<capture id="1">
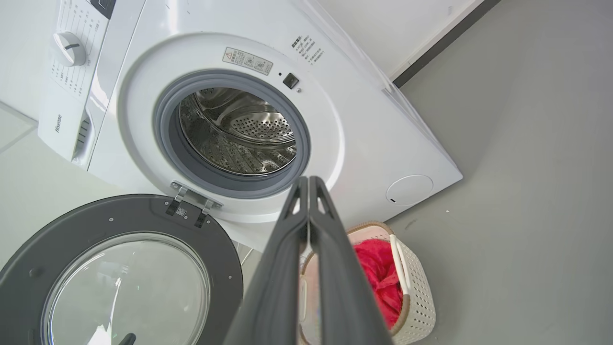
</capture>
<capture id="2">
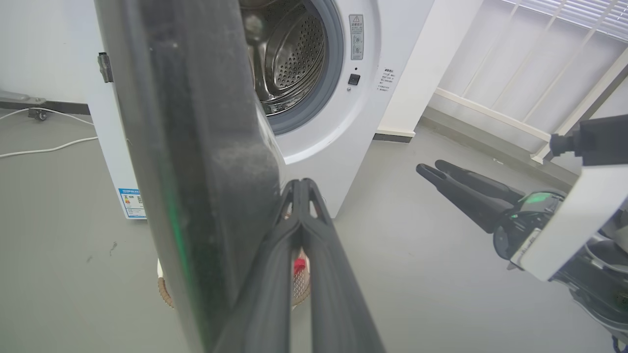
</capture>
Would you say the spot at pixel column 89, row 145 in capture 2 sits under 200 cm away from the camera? Yep
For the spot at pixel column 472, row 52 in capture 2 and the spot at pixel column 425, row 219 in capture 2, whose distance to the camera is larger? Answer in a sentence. The spot at pixel column 472, row 52 in capture 2 is the farther one.
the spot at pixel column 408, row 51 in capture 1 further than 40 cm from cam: Yep
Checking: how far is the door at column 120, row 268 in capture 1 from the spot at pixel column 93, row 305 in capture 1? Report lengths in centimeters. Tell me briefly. Around 7.4 cm.
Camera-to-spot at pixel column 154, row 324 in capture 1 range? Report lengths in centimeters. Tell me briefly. Somewhere near 46.9 cm.
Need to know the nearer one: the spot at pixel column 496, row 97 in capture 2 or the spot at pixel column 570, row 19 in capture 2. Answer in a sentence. It's the spot at pixel column 570, row 19 in capture 2.
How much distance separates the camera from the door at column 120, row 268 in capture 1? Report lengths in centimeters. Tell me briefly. 46.5 cm.
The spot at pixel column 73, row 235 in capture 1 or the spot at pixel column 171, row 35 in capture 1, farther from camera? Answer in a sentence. The spot at pixel column 73, row 235 in capture 1 is the farther one.
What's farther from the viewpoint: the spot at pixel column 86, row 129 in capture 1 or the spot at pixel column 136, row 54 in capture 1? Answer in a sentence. The more distant is the spot at pixel column 86, row 129 in capture 1.
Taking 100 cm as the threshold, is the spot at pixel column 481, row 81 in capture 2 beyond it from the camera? Yep
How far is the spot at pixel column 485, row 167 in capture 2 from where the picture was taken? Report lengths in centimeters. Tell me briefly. Estimated at 138.7 cm.
